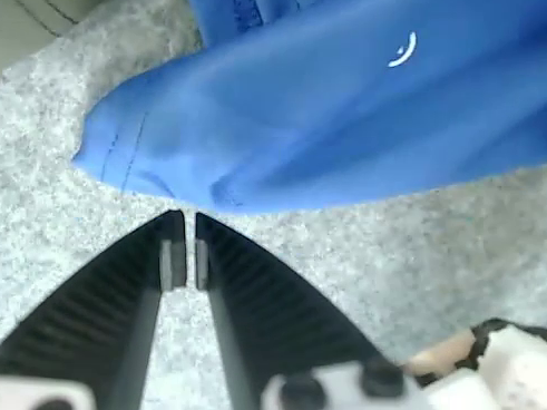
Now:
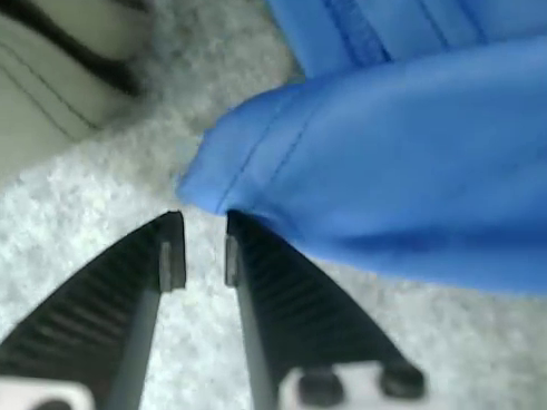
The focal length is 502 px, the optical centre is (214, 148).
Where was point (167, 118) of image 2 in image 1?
[132, 13]
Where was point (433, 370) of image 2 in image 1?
[360, 213]
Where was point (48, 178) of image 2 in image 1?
[30, 75]
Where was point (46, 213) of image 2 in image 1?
[29, 106]
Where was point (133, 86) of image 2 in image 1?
out of view
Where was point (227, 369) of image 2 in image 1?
hidden
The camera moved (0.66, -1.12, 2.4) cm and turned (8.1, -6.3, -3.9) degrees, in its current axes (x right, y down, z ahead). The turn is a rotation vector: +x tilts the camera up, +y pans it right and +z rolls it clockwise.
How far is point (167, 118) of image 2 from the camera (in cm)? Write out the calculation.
In image 1: (132, 13)
Lens distortion: small
Corrected for the turn = (132, 13) rotated by (-8.1, 6.3, 3.9) degrees = (196, 85)
Disparity in y = 85 - 118 = -33 px
Pixels from centre = 85 - 148 = -63 px
Depth = (focal length * move down - pixels from centre * move ahead) / disparity = (502 * (-1.12) - (-63) * 2.4) / (-33) = (-562.24 - (-151.2)) / (-33) = -411.04 / (-33) = 12.5 cm
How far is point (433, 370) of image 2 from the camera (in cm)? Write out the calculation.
In image 1: (360, 213)
Lens distortion: small
Corrected for the turn = (360, 213) rotated by (-8.1, 6.3, 3.9) degrees = (420, 304)
Disparity in y = 304 - 370 = -66 px
Pixels from centre = 304 - 148 = 156 px
Depth = (focal length * move down - pixels from centre * move ahead) / disparity = (502 * (-1.12) - 156 * 2.4) / (-66) = (-562.24 - 374.4) / (-66) = -936.64 / (-66) = 14.2 cm
